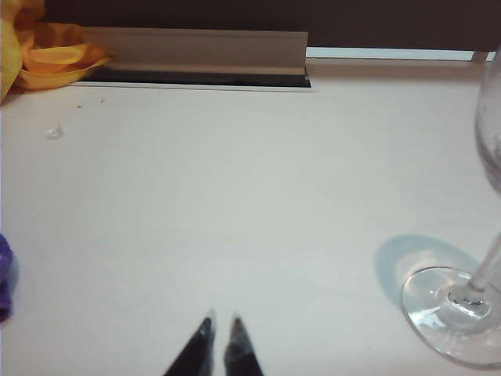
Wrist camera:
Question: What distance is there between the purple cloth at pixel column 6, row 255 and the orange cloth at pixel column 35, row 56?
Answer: 37.1 cm

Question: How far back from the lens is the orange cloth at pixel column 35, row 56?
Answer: 49.7 cm

